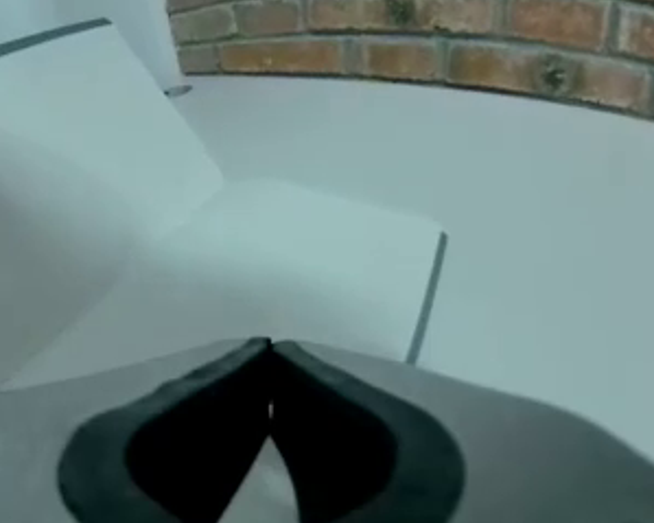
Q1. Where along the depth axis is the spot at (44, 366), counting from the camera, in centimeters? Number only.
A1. 12

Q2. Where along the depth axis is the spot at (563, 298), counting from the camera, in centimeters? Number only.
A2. 15

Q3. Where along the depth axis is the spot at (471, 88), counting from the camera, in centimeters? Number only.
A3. 35

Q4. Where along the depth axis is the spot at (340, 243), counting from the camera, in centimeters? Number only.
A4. 18

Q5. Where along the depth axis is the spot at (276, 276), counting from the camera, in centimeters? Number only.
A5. 16

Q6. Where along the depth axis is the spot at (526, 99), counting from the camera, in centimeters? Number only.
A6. 33

